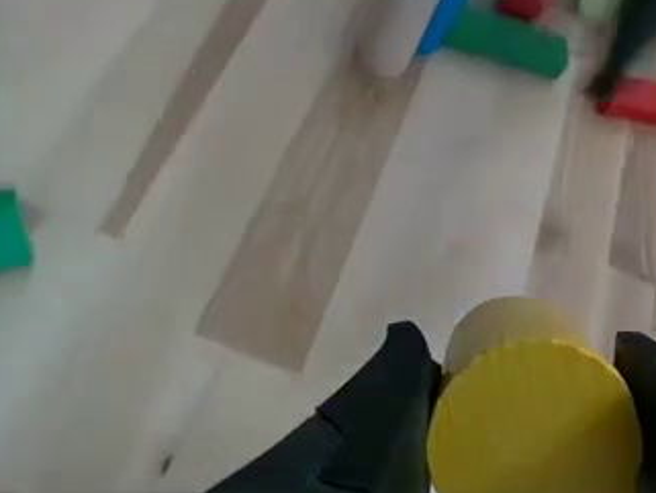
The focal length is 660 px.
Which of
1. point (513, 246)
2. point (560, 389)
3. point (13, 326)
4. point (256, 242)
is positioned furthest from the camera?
point (513, 246)

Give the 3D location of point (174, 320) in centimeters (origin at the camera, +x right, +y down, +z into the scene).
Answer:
(-5.9, 2.9, 28.4)

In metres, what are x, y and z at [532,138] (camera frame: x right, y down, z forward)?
(0.115, -0.061, 0.363)

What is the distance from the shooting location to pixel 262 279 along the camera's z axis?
0.298 metres

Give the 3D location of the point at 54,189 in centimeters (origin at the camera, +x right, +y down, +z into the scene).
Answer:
(-10.8, -2.3, 29.7)

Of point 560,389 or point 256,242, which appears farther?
point 256,242

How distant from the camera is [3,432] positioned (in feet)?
0.844

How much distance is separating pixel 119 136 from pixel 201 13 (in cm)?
8.1

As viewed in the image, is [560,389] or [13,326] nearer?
[560,389]

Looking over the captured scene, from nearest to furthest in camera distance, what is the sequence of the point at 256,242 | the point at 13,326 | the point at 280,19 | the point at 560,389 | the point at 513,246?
the point at 560,389
the point at 13,326
the point at 256,242
the point at 513,246
the point at 280,19

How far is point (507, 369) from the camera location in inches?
3.53

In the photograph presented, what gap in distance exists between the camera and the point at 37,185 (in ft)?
0.974

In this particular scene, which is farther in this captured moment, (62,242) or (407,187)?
(407,187)

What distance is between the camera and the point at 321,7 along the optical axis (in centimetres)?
36.7

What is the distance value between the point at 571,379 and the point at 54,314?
23.2 cm

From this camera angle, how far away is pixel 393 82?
35.8 cm

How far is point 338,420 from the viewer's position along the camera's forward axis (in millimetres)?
74

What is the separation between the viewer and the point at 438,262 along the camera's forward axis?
319mm

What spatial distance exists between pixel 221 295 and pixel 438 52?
0.186 meters

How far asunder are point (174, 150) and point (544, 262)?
0.609 feet

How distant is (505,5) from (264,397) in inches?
10.37

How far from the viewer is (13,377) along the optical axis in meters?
0.265
